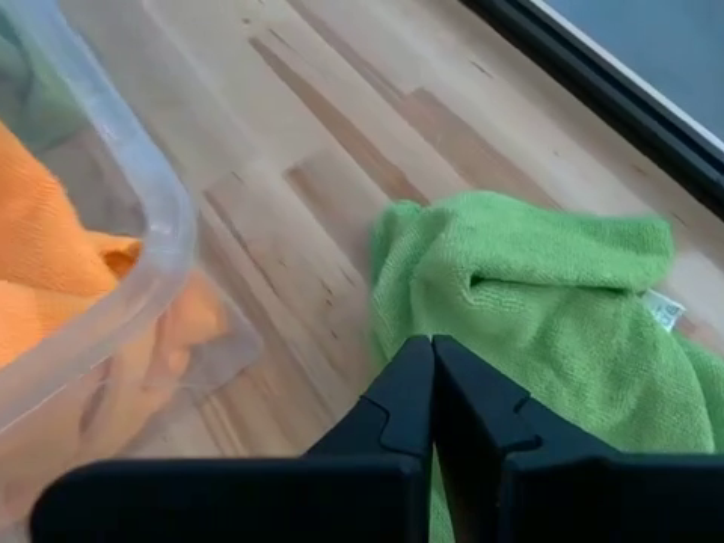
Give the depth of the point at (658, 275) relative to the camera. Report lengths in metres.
0.256 metres
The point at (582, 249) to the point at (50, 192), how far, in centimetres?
24.9 centimetres
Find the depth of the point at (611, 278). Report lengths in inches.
9.4 inches
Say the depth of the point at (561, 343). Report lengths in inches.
9.5 inches
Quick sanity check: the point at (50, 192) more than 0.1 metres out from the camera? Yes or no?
yes
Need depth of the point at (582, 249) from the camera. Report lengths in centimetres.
25.1 centimetres
